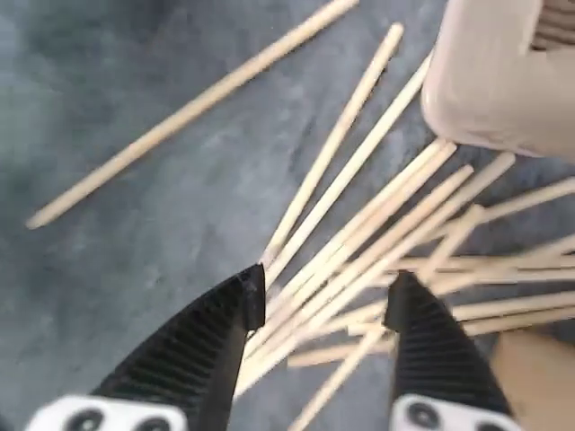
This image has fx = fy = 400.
Q1. Estimate the camera's range to the spot at pixel x=544, y=394.
1: 0.168 m
2: 0.088 m
3: 0.319 m
A1. 1

Q2. Estimate the camera's range to the chopsticks near x=377, y=251.
1: 0.287 m
2: 0.452 m
3: 0.182 m
4: 0.116 m
A2. 3

Q3. Estimate the camera's range to the spot at pixel x=497, y=406.
1: 0.045 m
2: 0.080 m
A3. 2

Q4. Estimate the camera's range to the spot at pixel x=50, y=116.
1: 0.295 m
2: 0.097 m
3: 0.169 m
4: 0.055 m
A4. 3

